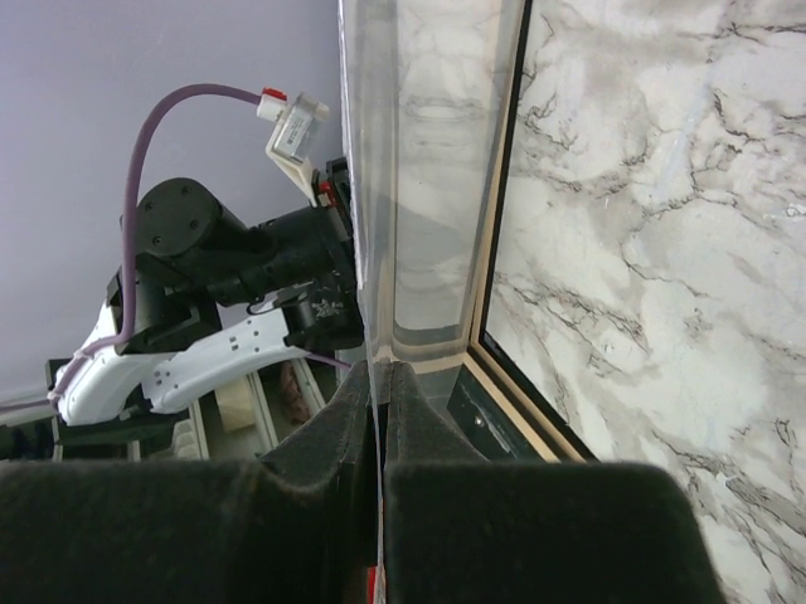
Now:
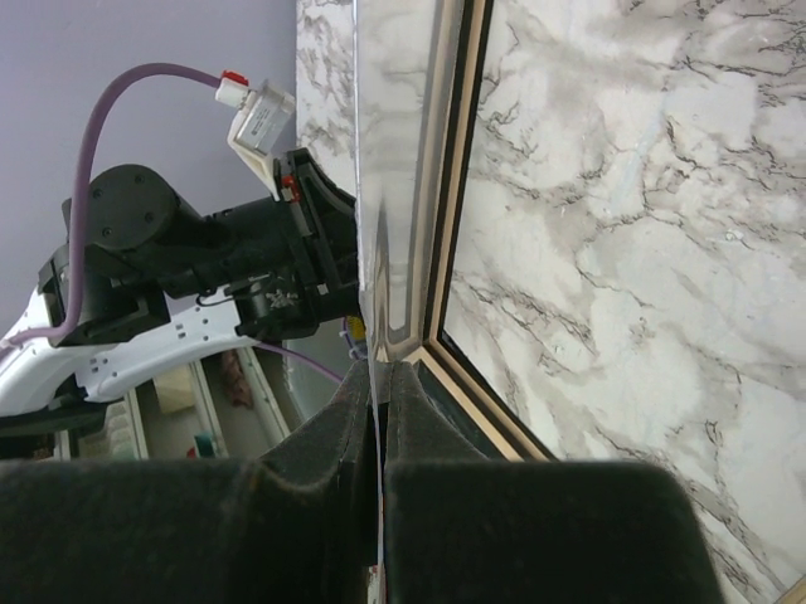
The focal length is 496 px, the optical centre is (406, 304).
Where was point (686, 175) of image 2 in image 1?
[738, 150]
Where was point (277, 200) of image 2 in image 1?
[315, 206]
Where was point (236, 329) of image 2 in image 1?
[284, 339]
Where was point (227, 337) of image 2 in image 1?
[277, 348]
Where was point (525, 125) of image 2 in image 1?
[564, 116]
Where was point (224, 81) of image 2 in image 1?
[264, 97]
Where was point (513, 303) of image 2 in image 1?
[559, 303]
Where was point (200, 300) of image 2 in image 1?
[250, 309]
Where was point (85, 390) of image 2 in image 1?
[150, 402]
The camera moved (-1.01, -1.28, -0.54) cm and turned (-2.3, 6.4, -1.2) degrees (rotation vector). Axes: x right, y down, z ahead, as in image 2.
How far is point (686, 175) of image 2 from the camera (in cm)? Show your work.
Same point in image 1: (738, 150)
Lens distortion: small
Corrected for the turn = (738, 150) rotated by (2.3, -6.4, 1.2) degrees = (670, 145)
Disparity in y = 145 - 175 = -30 px
Pixels from centre = 145 - 304 = -159 px
Depth = (focal length * move down - pixels from centre * move ahead) / disparity = (496 * (-1.28) - (-159) * (-0.54)) / (-30) = (-634.88 - 85.86) / (-30) = -720.74 / (-30) = 24.0 cm
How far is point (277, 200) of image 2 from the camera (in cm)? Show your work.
Same point in image 1: (315, 206)
Lens distortion: small
Corrected for the turn = (315, 206) rotated by (2.3, -6.4, 1.2) degrees = (258, 180)
Disparity in y = 180 - 200 = -20 px
Pixels from centre = 180 - 304 = -124 px
Depth = (focal length * move down - pixels from centre * move ahead) / disparity = (496 * (-1.28) - (-124) * (-0.54)) / (-20) = (-634.88 - 66.96) / (-20) = -701.84 / (-20) = 35.1 cm
